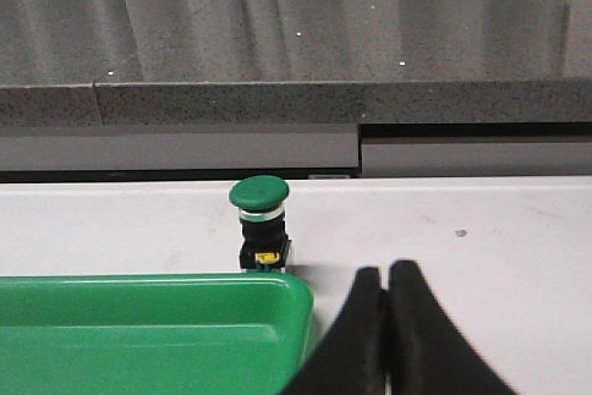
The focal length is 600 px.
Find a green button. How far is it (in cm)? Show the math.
Position in the image: (261, 192)
Edges: (229, 193), (288, 193)
Apparent size = 288 − 229 = 59 px
Physical size ≈ 3.8 cm
Distance from the camera = focal length × physical size ÷ apparent size = 600 × 3.8 ÷ 59 = 38.6 cm
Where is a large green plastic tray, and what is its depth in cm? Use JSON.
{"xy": [133, 361], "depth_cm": 36.2}
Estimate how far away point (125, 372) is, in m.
0.354
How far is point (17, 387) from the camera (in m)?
0.345
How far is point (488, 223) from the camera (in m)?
0.491
